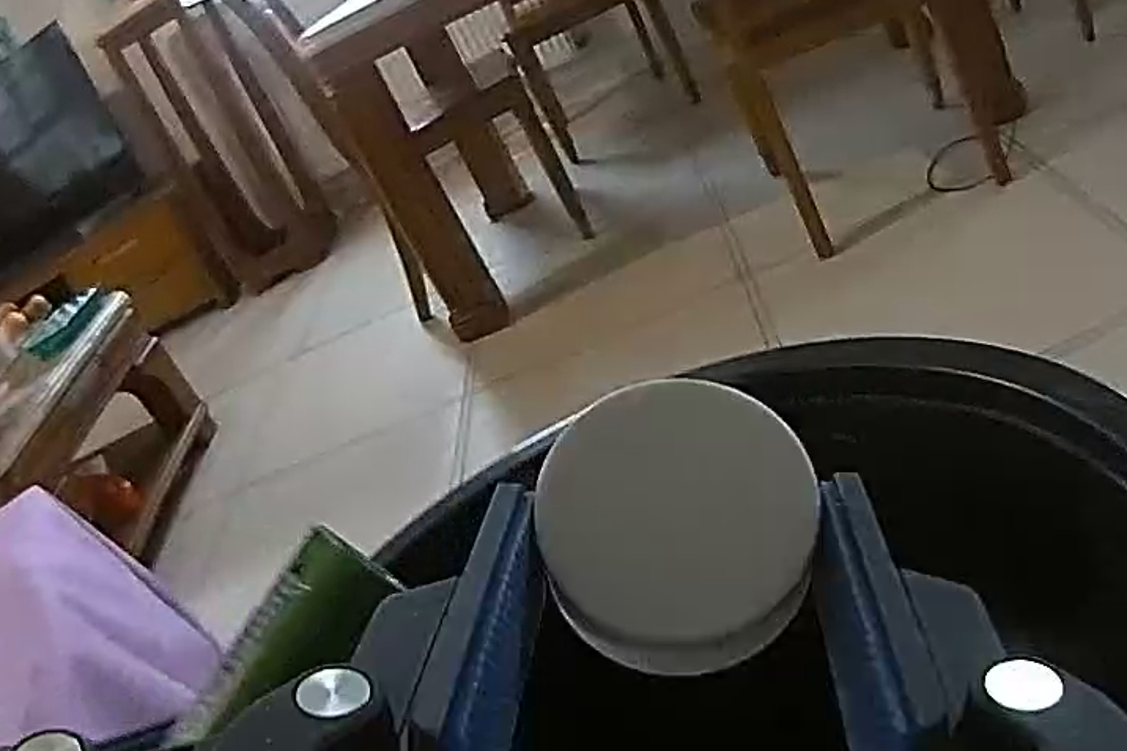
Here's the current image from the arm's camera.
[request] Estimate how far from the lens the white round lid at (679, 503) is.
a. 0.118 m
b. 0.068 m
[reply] a
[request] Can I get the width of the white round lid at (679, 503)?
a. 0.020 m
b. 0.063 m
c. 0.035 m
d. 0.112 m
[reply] c
